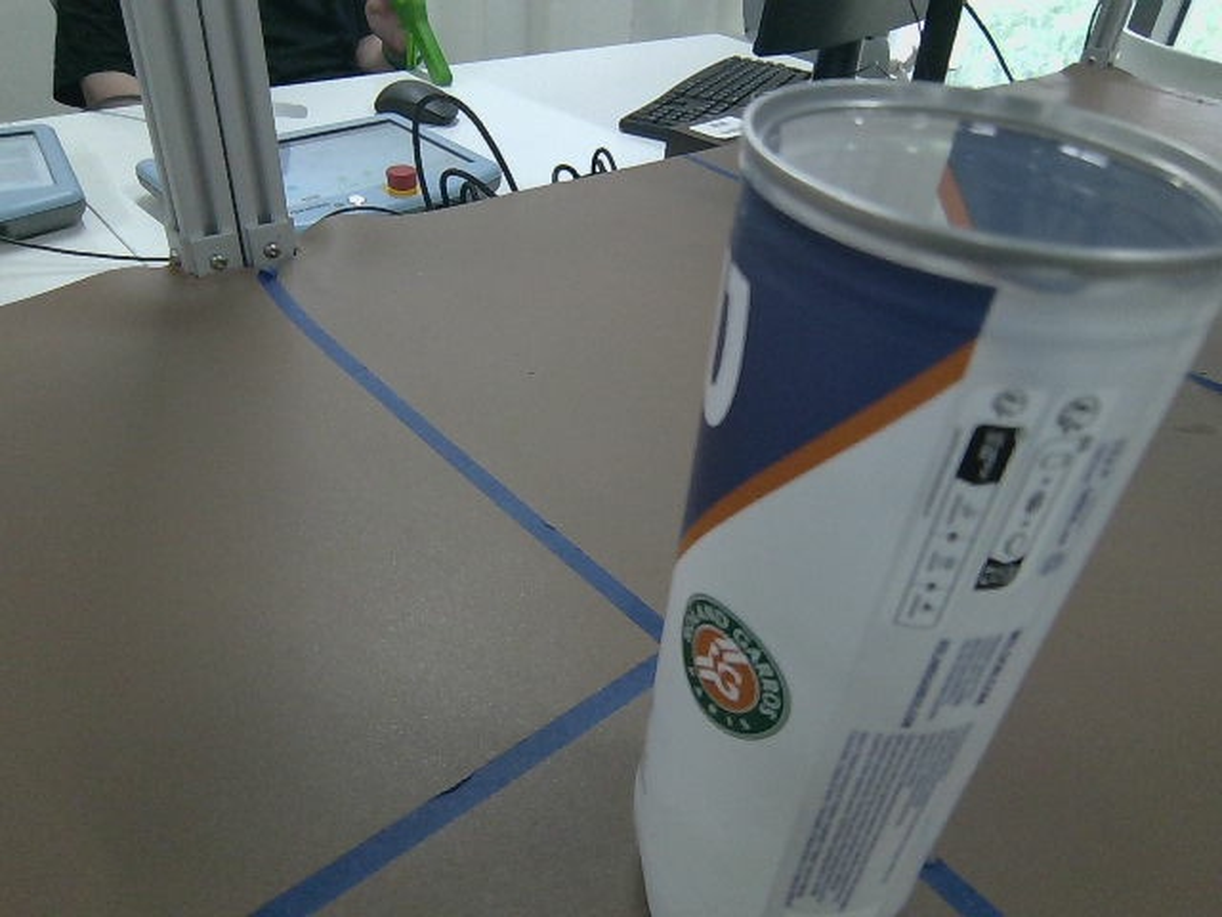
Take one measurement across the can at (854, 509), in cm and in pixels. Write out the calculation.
True size ≈ 6.5 cm
Endpoints: (691, 482), (1088, 548)
Apparent size = √((1088 - 691)² + (548 - 482)²) = 402 px
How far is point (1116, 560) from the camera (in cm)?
38.7
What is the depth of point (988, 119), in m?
0.16
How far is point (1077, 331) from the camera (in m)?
0.11
